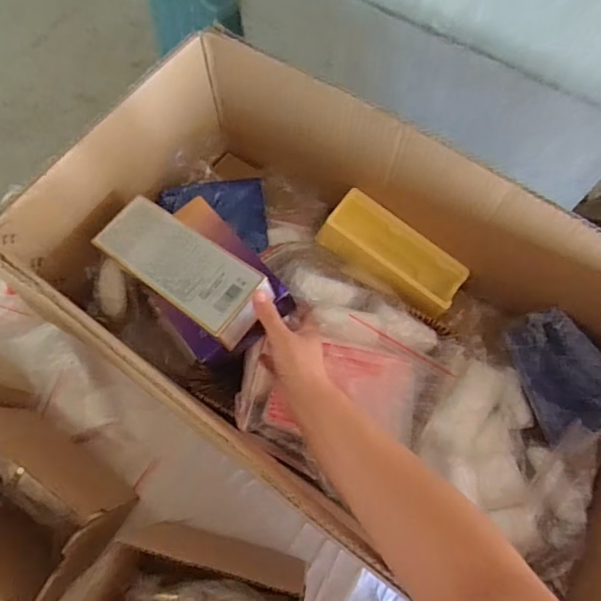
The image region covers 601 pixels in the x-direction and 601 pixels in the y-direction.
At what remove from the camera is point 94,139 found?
0.545m

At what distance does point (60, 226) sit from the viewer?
0.580m

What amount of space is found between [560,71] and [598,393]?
1.252ft

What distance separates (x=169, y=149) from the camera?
0.657 m

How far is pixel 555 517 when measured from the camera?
524 mm

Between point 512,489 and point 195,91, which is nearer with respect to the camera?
point 512,489

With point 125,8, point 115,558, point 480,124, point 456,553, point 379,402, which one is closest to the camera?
point 456,553

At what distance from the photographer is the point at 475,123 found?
703 millimetres

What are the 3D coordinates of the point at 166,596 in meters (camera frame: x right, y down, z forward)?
(-0.141, 0.312, 0.523)

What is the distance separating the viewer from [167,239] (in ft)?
1.852

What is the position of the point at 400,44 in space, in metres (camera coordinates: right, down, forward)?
(0.139, -0.357, 0.692)

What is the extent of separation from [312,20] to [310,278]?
1.422ft

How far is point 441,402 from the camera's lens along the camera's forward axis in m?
0.570

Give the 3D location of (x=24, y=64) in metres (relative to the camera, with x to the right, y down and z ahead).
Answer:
(-1.022, -0.872, 1.837)

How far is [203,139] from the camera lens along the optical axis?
0.698 m

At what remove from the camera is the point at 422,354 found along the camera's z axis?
57.8 cm

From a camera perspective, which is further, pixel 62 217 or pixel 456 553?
pixel 62 217

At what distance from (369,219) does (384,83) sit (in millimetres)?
243

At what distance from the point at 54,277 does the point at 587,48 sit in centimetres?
67.7

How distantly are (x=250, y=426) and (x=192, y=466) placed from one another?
10.6 centimetres

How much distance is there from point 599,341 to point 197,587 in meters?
0.609

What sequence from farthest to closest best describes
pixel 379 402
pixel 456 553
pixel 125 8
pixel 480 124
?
1. pixel 125 8
2. pixel 480 124
3. pixel 379 402
4. pixel 456 553

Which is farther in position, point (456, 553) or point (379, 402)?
point (379, 402)
